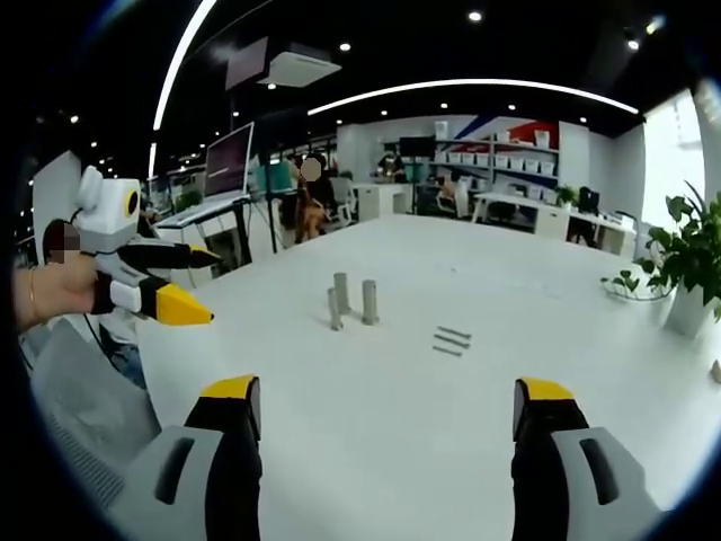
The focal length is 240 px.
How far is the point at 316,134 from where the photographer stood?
213.17 inches

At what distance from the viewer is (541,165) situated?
3.685 meters

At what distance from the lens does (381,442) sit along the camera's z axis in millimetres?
176

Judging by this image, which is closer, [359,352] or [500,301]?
[359,352]

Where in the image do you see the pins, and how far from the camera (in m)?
(341, 289), 0.358 m

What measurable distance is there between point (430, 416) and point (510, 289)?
0.339 m

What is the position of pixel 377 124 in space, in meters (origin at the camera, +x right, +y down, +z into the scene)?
(0.086, -3.847, 5.231)

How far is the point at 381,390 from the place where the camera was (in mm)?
235

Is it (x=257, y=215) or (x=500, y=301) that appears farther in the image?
(x=257, y=215)

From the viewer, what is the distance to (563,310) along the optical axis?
0.343m

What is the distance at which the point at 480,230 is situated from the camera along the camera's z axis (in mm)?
900

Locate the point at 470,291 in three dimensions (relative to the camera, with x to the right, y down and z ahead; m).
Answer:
(0.182, 0.030, 0.431)

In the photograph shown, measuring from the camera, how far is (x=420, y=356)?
0.280 m

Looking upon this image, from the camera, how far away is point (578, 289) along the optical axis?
41.3 centimetres

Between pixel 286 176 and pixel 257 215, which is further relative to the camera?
pixel 257 215

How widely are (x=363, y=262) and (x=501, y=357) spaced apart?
39.5 centimetres

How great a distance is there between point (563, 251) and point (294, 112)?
2097 millimetres

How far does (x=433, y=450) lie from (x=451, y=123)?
19.344 ft
